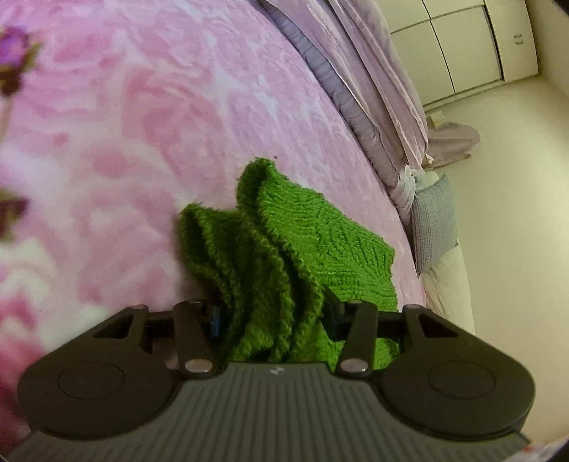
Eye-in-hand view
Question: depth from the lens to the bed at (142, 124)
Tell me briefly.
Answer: Roughly 131 millimeters.

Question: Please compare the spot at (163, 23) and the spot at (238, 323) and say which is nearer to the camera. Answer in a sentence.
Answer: The spot at (238, 323) is the nearer one.

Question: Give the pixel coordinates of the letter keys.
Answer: I'd need a view that shows the letter keys, and this one doesn't.

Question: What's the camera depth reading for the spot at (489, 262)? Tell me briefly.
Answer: 1197 millimeters.

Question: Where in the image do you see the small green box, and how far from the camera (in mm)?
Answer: This image doesn't seem to have a small green box in it.

